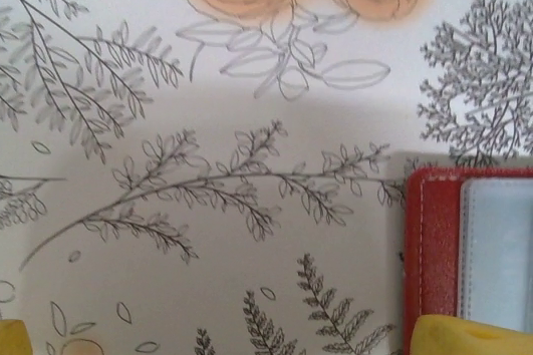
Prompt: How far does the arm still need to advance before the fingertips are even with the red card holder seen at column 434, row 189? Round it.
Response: 3 centimeters

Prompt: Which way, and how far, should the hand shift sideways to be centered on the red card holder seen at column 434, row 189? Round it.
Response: 6 centimeters to the right

